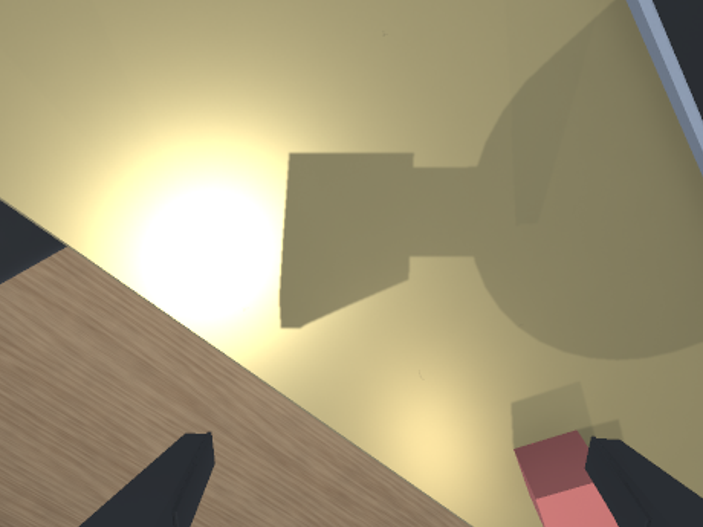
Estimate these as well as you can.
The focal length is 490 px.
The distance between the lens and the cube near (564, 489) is 15.3 centimetres.
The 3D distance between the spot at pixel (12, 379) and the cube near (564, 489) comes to 113.7 centimetres.
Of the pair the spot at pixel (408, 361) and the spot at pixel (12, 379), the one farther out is the spot at pixel (12, 379).
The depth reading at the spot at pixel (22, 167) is 14.1 centimetres.
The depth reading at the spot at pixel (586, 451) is 16.2 centimetres.
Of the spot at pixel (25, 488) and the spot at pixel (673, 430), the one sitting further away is the spot at pixel (25, 488).
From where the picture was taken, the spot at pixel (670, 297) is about 15.5 centimetres away.
